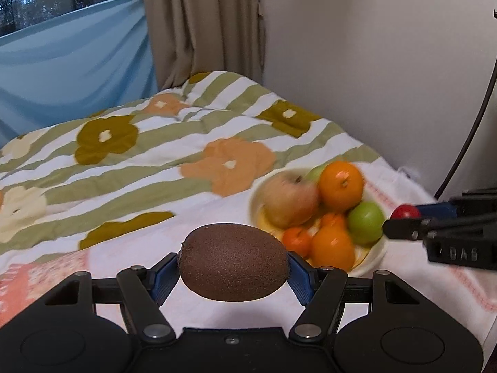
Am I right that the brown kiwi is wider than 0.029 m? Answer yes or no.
yes
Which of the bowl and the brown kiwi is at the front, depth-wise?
the brown kiwi
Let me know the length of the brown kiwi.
0.058 m
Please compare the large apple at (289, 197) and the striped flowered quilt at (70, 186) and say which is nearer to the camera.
the large apple
